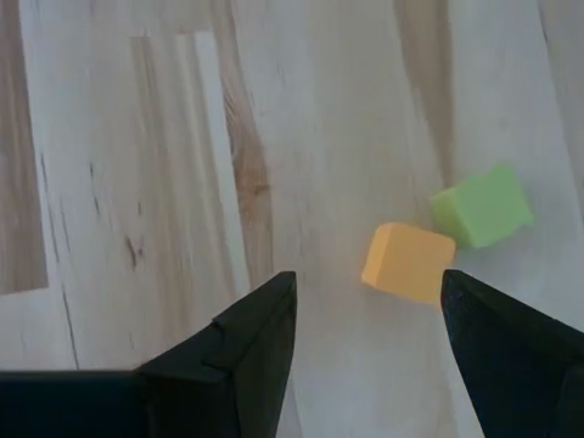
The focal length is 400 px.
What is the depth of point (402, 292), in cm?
16.6
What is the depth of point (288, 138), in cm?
19.5
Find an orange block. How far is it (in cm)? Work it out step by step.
Position in the image: (406, 263)
Edge pixels: (398, 296), (418, 227)
Size in the image = sqrt((418 - 398)^2 + (296 - 227)^2) = 72 px
Real size: about 3.0 cm
Distance from the camera = focal length * real size / size in the image = 400 * 3.0 / 72 = 16.7 cm
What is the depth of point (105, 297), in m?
0.177
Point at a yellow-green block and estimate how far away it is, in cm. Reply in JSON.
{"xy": [481, 203], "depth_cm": 17.0}
